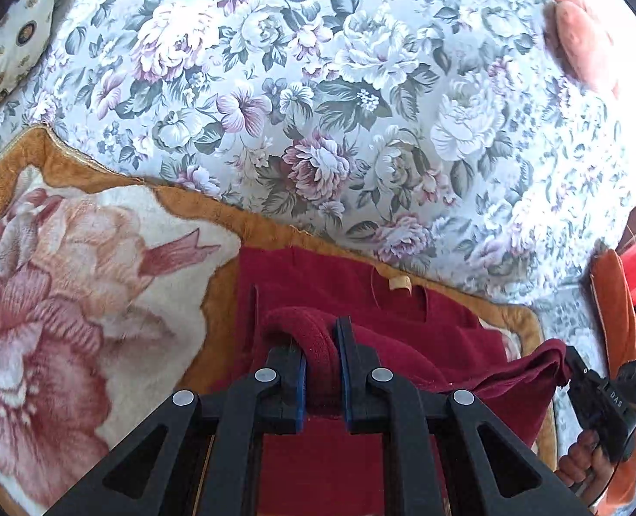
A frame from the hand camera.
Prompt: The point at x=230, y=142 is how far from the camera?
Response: Relative to the camera, the point at x=230, y=142 sits at a depth of 27.8 centimeters.

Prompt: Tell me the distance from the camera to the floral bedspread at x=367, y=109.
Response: The camera's distance to the floral bedspread at x=367, y=109 comes out to 27.1 centimeters.

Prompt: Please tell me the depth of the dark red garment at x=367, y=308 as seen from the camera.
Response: The photo places the dark red garment at x=367, y=308 at a depth of 29.0 centimeters.

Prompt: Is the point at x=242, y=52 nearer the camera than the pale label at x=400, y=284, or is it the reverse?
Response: Of the point at x=242, y=52 and the pale label at x=400, y=284, nearest the camera position is the point at x=242, y=52.

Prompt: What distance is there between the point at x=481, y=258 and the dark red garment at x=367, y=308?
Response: The Euclidean distance from the point at x=481, y=258 to the dark red garment at x=367, y=308 measures 23.6 centimeters.

